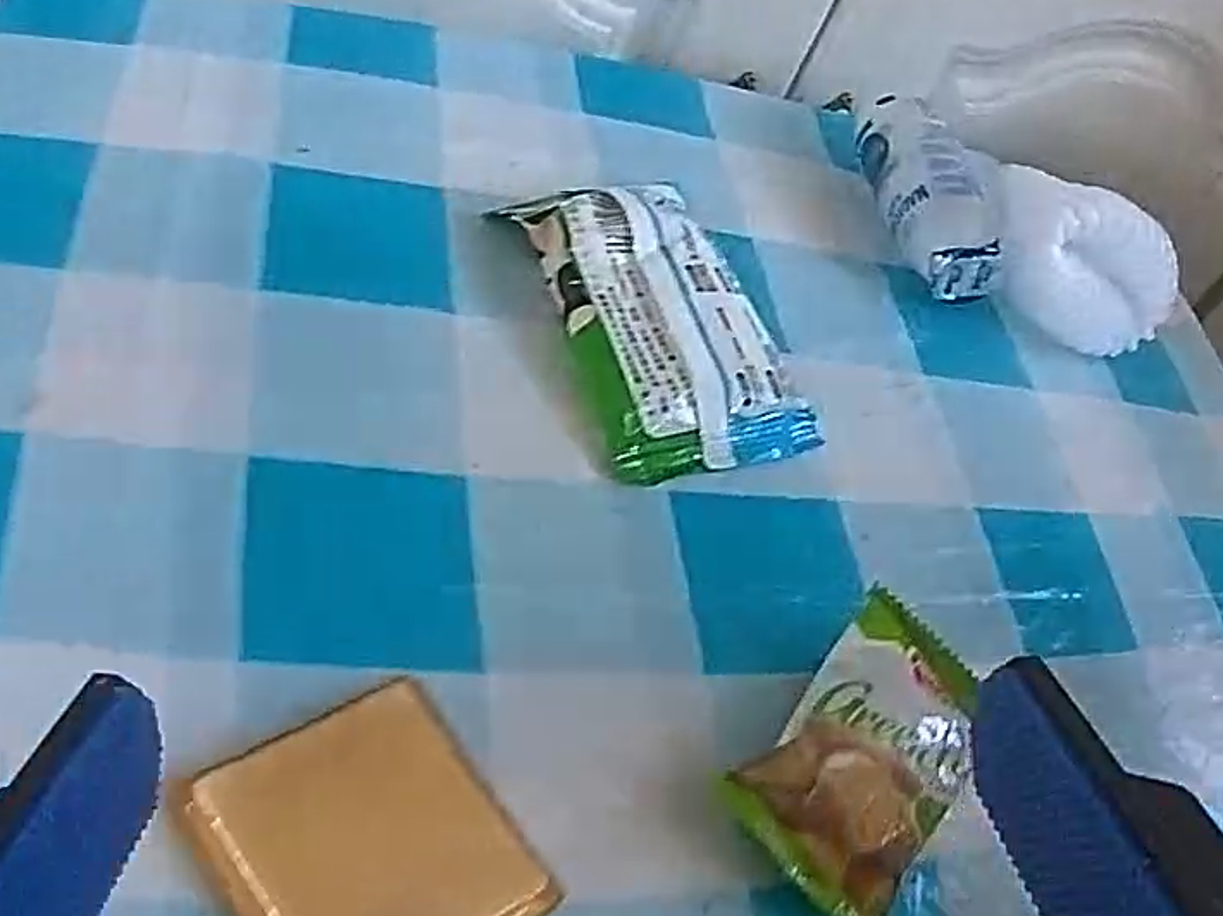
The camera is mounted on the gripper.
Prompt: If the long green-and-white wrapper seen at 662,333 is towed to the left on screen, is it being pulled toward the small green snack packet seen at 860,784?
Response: no

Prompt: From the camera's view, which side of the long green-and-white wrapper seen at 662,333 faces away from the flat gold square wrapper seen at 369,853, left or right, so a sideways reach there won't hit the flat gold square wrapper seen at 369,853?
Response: right

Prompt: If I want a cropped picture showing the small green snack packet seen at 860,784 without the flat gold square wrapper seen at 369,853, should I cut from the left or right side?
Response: left

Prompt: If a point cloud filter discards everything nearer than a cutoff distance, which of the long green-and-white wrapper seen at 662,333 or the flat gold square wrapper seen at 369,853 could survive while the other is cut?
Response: the long green-and-white wrapper

